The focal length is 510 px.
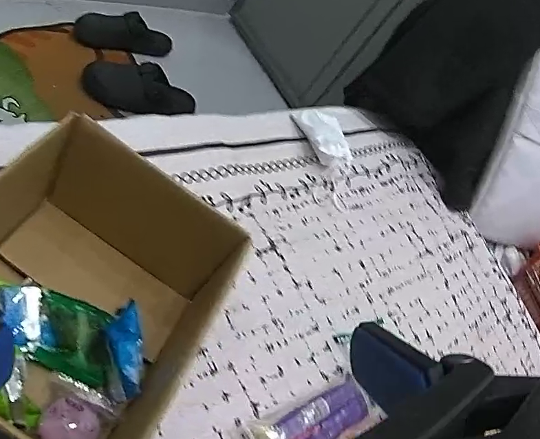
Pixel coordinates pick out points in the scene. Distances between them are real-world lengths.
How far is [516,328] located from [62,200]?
0.58m

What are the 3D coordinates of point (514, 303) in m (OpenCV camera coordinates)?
(0.343, 0.115, 0.648)

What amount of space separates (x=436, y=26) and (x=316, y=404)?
0.55 m

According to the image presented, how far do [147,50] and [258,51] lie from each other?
0.46 meters

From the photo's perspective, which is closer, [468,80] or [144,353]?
[144,353]

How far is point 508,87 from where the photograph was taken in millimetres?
635

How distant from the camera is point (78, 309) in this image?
0.31 m

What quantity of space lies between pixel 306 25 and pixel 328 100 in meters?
0.25

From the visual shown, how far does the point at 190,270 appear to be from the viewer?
377mm

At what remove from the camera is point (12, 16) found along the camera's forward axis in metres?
1.11

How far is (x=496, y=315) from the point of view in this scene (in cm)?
62.5

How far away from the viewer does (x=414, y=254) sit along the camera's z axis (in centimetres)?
59.5

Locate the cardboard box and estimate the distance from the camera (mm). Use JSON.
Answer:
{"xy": [135, 187], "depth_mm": 350}

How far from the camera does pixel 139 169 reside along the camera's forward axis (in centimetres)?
34.0

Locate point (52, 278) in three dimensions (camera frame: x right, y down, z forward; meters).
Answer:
(-0.156, 0.044, 0.345)

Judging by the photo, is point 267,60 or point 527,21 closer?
point 527,21

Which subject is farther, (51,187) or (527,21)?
(527,21)

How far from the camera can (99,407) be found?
0.29 m
